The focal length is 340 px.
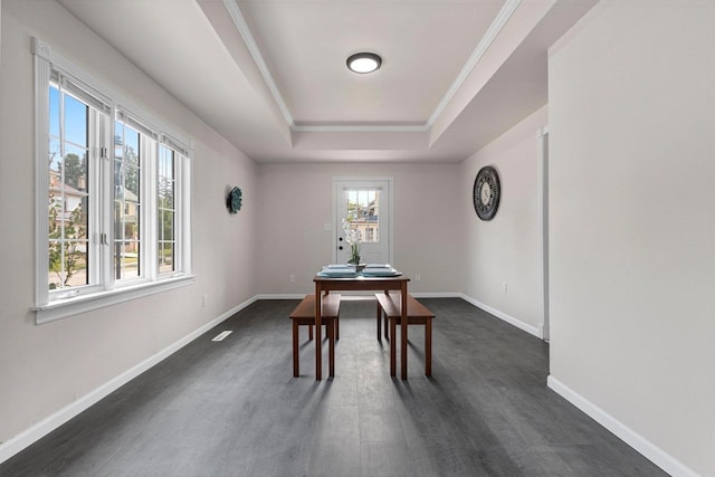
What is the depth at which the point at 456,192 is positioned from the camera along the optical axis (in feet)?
19.2

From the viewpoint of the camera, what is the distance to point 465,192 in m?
5.61

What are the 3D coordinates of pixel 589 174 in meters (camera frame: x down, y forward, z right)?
(-0.37, 1.97, 1.34)

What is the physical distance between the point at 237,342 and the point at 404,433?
2.13 meters

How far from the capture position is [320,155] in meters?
5.24

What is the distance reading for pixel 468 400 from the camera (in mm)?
2148

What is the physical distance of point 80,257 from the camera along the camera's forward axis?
2150 millimetres

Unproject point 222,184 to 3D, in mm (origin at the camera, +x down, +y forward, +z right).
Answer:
(-681, 4328, -1709)

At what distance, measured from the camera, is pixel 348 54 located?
297 centimetres

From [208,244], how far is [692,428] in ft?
13.3

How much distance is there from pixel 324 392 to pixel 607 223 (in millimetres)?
1957

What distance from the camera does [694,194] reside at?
55.0 inches

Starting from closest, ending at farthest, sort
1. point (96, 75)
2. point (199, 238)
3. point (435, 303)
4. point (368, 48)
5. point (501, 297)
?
point (96, 75) < point (368, 48) < point (199, 238) < point (501, 297) < point (435, 303)

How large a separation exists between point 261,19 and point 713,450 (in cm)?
339

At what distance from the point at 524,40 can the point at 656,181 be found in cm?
125

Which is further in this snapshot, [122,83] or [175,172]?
[175,172]

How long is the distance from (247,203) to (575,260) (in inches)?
177

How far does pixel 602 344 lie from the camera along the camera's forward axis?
186cm

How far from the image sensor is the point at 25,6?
1.69 metres

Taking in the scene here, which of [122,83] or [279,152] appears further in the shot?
[279,152]

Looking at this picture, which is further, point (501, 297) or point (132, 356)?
point (501, 297)

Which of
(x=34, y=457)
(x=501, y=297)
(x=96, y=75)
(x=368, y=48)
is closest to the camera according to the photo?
(x=34, y=457)

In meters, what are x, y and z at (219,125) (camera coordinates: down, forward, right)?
(-1.29, 3.90, -1.58)
